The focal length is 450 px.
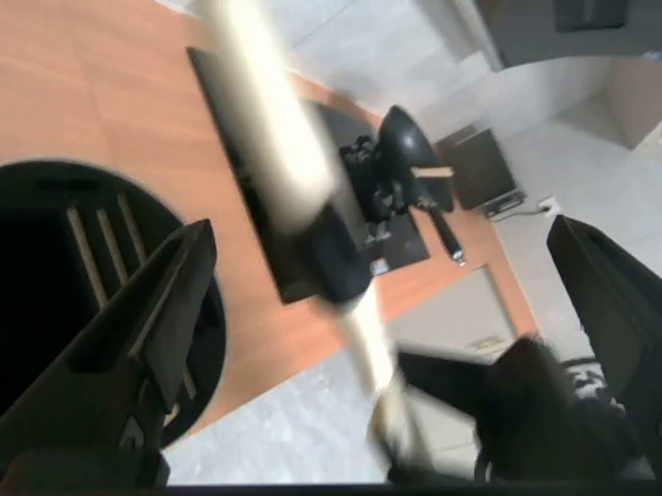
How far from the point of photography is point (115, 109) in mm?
519

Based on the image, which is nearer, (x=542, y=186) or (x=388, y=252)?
(x=388, y=252)

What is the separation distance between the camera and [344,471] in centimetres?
163.4

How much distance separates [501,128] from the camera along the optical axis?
6.461ft

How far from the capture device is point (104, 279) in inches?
7.95

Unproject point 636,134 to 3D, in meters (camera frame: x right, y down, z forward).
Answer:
(1.284, -0.479, 1.800)

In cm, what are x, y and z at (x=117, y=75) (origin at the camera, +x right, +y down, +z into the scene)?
(-25.5, -20.8, 54.5)

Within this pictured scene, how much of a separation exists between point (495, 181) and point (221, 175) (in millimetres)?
1526

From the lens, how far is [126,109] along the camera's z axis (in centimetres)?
53.6

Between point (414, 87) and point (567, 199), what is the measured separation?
127.9cm

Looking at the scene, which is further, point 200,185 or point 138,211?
point 200,185

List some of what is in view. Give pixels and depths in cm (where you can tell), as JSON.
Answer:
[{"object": "holder", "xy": [8, 305], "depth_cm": 16.6}, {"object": "handle", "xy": [276, 124]}]

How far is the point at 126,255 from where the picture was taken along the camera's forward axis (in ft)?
0.70

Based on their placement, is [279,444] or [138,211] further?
[279,444]

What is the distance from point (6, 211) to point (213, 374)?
0.12 m

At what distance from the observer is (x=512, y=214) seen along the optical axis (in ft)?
7.24

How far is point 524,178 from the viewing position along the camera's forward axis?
216.6 centimetres

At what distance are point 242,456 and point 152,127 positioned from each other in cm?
101.6
